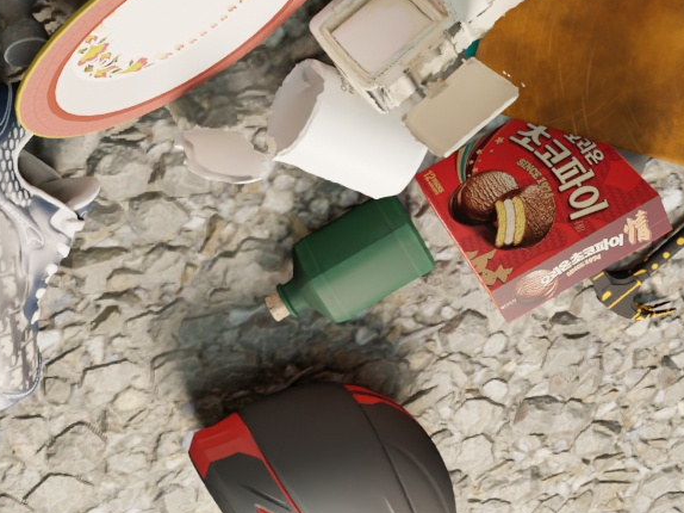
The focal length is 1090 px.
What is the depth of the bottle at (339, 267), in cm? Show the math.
Edges: (269, 312), (415, 226)
Real span ≈ 13.3 cm
Span in pixels = √((415 - 269)² + (312 - 226)²) = 169 px
Distance = focal length × real span / span in pixels = 1090 × 13.3 / 169 = 85.8 cm
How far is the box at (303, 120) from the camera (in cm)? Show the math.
Edges: (185, 131), (426, 157)
Real span ≈ 17.3 cm
Span in pixels = √((426 - 185)² + (157 - 131)²) = 242 px
Distance = focal length × real span / span in pixels = 1090 × 17.3 / 242 = 77.9 cm
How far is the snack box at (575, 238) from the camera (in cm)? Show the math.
Edges: (463, 256), (626, 160)
Real span ≈ 14.2 cm
Span in pixels = √((626 - 463)² + (256 - 160)²) = 189 px
Distance = focal length × real span / span in pixels = 1090 × 14.2 / 189 = 81.9 cm
